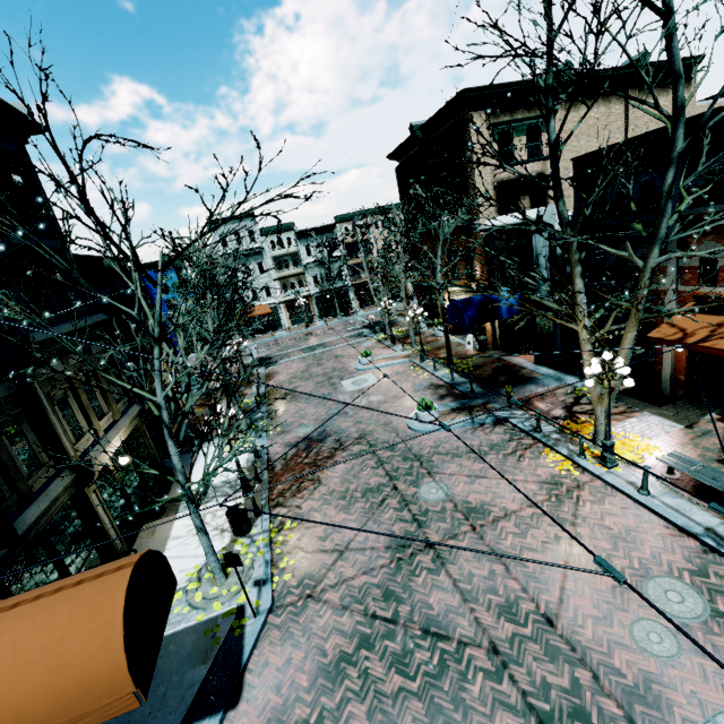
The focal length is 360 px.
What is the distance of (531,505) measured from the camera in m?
10.5

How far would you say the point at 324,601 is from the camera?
8.95 meters

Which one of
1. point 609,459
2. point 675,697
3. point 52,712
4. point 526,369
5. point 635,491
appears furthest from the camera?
point 526,369

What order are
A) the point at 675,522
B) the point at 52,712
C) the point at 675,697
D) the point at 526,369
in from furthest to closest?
the point at 526,369
the point at 675,522
the point at 675,697
the point at 52,712

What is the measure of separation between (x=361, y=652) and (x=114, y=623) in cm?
518

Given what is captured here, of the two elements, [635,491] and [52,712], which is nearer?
[52,712]

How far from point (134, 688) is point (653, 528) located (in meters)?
11.0

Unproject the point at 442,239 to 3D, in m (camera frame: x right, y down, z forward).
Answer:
(4.36, -6.62, 19.53)

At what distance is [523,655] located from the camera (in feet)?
22.9

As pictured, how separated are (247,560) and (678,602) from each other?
33.6 ft

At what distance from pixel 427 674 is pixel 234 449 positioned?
21.7 feet

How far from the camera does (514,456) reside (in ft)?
41.6

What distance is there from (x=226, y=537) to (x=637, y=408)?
15298 mm

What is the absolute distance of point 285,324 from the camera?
1811 inches

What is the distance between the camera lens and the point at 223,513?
507 inches

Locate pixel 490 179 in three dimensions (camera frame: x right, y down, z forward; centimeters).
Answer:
(696, -990, 1961)

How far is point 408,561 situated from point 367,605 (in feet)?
5.05

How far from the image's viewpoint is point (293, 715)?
684 centimetres

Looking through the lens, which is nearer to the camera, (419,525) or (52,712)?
(52,712)

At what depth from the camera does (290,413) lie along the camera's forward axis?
2041 cm

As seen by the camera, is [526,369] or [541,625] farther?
[526,369]

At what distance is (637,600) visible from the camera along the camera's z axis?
748cm

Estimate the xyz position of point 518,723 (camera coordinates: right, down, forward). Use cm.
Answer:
(263, 606, 607)
